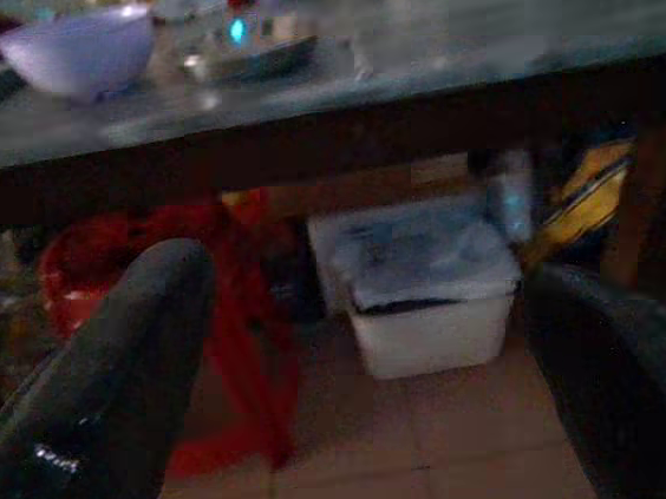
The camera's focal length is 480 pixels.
Tell me the distance between pixel <619, 401> and pixel <458, 191>. In mm, please.
1042 mm
Of pixel <620, 411> and pixel <458, 191>, which one is farther from the camera?
pixel <458, 191>
Let me know the depth of pixel <619, 401>. In mm, please.
71 mm
So how far away from us is pixel <187, 376> in this picture, in mm?
86 mm
Judging from the image, how far is pixel <555, 398> from pixel <187, 376>, in mm?
68 mm
Depth of pixel <555, 398> from the viewer, in mm?
90 mm
Say the depth of pixel <553, 306>. In mm, please.
90 mm
